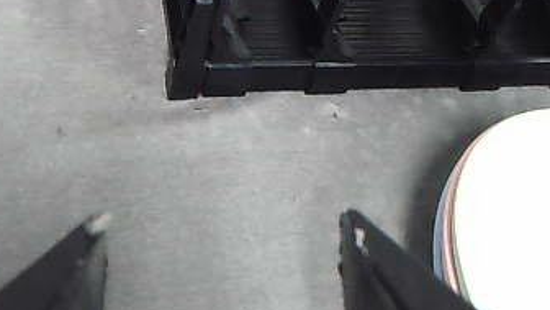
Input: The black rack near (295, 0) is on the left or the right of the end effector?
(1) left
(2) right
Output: 2
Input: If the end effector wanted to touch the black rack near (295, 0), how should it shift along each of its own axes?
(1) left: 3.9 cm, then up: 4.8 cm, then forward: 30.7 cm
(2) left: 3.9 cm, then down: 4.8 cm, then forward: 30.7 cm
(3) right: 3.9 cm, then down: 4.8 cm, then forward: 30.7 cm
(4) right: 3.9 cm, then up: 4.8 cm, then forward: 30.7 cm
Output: 3
